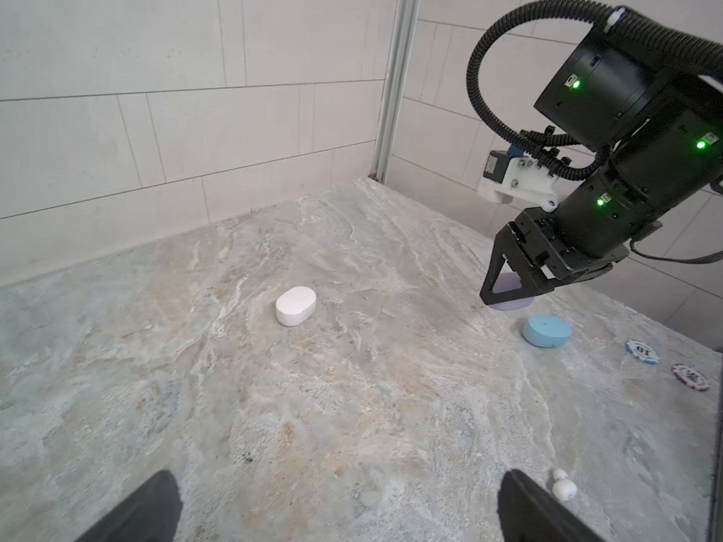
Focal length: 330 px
Give the depth of point 36,303 relative to the camera. Answer: Measured from the camera, point 36,303 is 15.4 in away.
Give the depth of point 404,510 relative to the camera. Answer: Measured from the camera, point 404,510 is 11.0 in away.
Give the depth of point 198,495 relative to the camera. Answer: Measured from the camera, point 198,495 is 10.3 in away.
Give the depth of point 515,312 relative to the camera. Answer: Measured from the camera, point 515,312 is 20.4 in away.
